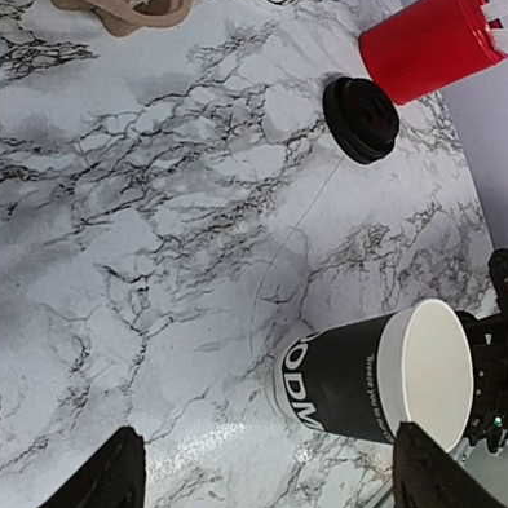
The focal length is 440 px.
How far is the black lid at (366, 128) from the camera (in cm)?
42.5
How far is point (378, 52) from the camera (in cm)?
46.6
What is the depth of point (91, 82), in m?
0.245
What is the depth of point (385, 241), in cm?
41.1
